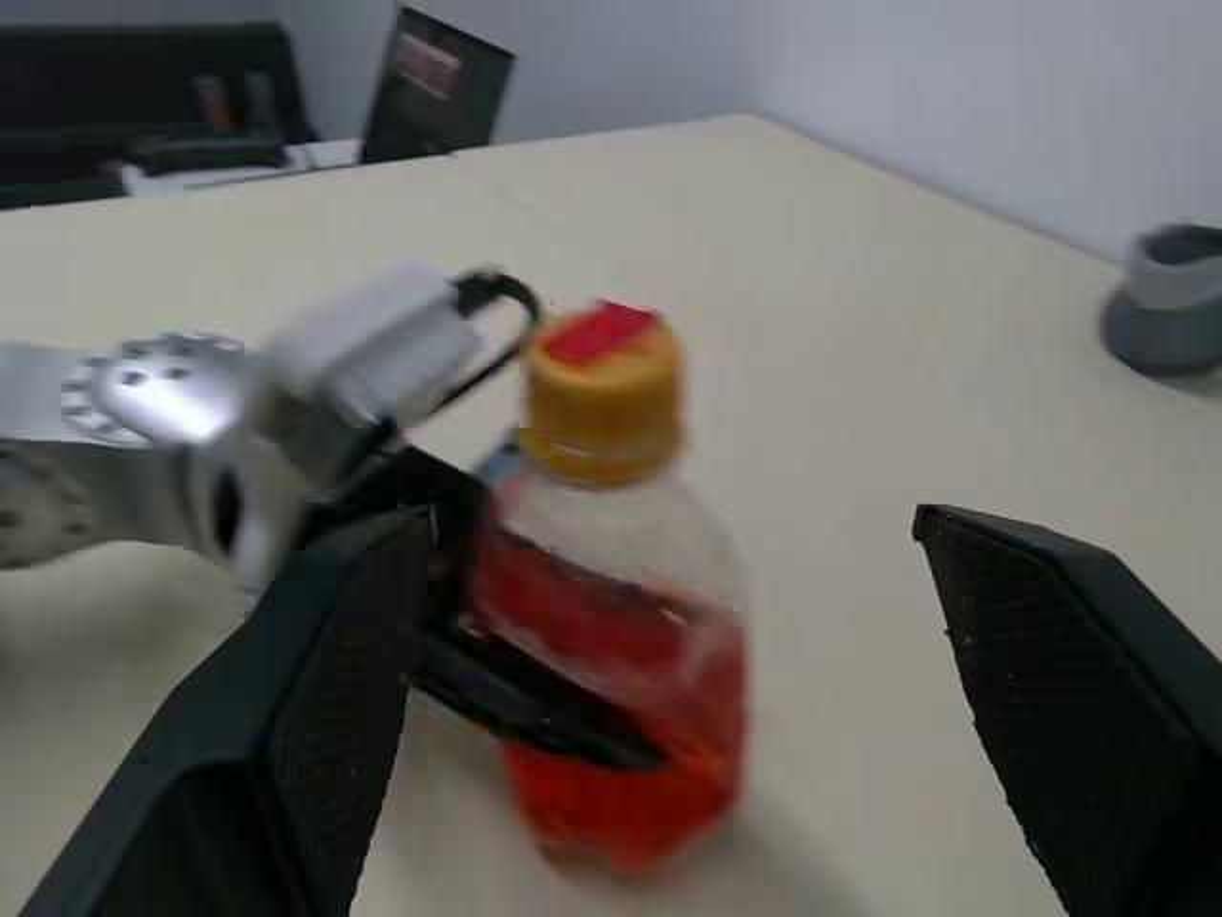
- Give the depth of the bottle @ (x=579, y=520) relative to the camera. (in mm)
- Approximately 148mm.
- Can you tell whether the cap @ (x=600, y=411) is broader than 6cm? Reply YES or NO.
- NO.
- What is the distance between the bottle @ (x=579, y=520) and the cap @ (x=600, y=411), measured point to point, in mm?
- About 27mm.
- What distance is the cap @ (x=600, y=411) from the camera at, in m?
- It's roughly 0.131m from the lens.
